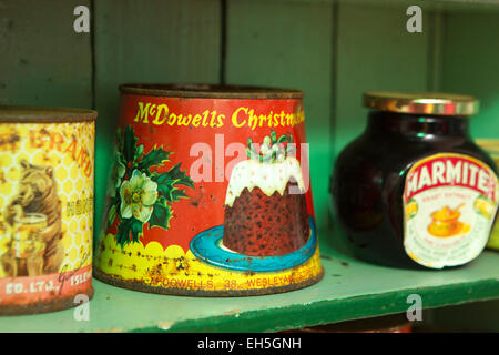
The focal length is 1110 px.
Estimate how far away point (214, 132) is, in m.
0.62
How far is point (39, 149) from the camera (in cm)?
57.0
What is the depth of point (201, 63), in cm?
74.7
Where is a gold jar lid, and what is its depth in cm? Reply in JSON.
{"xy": [421, 102], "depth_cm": 69.0}
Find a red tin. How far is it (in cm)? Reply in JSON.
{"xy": [210, 193], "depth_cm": 62.3}
